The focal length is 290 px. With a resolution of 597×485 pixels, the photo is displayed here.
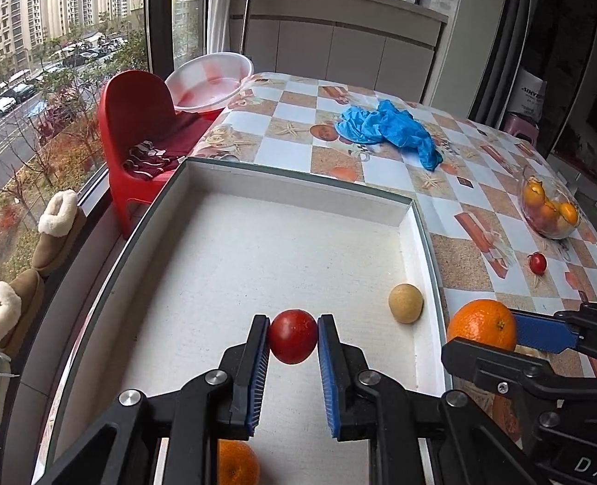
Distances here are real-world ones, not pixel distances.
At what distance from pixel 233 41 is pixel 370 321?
1.630 m

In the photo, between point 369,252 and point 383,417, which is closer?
point 383,417

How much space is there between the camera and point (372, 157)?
0.347 m

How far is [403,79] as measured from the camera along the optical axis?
1344 mm

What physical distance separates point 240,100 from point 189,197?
261 millimetres

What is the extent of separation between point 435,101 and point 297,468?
1.683m

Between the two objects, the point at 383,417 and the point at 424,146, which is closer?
the point at 383,417

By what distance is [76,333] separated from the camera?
630 mm

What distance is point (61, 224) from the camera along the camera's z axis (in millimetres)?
557

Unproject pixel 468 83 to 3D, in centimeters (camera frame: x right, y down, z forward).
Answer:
(92.8, -87.3, 117.9)

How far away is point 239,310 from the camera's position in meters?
0.181

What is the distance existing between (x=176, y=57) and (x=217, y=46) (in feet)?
1.036

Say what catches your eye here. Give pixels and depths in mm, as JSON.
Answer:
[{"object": "white tray", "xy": [291, 193], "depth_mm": 249}, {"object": "red tomato", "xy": [293, 335], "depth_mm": 106}]

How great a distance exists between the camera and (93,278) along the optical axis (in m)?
0.729

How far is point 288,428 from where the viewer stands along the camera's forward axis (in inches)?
5.27

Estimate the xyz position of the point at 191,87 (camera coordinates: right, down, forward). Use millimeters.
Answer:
(-477, -698, 1078)

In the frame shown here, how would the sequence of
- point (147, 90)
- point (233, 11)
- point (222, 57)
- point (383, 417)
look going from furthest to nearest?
point (233, 11) > point (222, 57) > point (147, 90) > point (383, 417)

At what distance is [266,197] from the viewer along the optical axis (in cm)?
25.4
